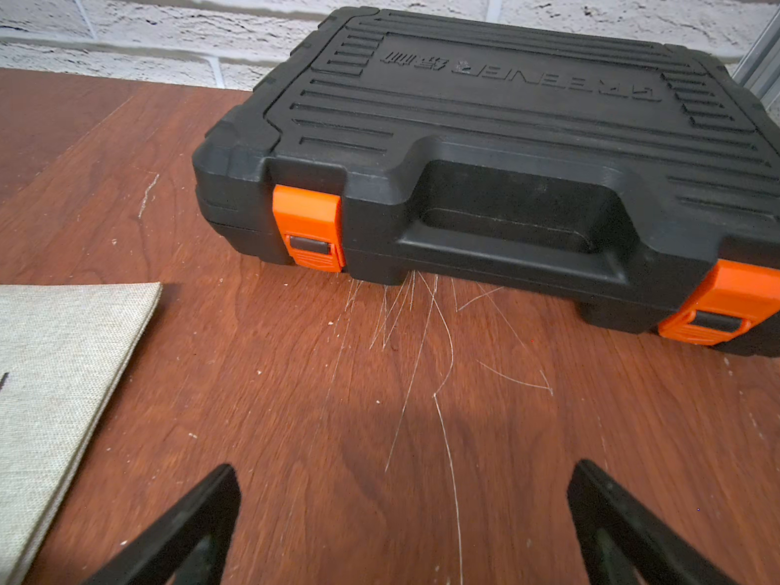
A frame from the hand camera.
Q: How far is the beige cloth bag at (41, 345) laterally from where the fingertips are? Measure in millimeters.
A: left 201 mm
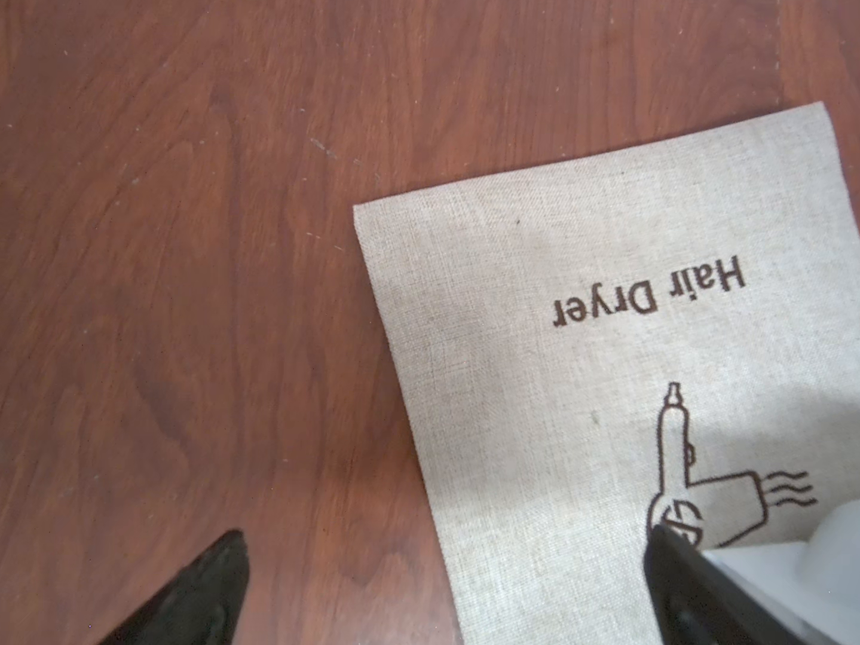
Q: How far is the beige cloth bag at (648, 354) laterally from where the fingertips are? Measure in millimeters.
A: right 81 mm
